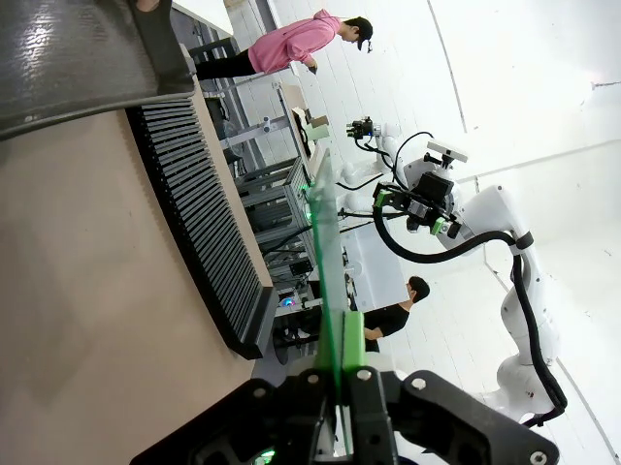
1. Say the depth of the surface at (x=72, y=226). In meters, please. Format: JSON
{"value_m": 0.27}
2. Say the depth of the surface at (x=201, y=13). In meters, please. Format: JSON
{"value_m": 0.76}
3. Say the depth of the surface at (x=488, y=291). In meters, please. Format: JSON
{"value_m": 4.34}
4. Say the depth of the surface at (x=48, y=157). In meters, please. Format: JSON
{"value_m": 0.25}
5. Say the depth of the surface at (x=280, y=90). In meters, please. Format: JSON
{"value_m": 1.98}
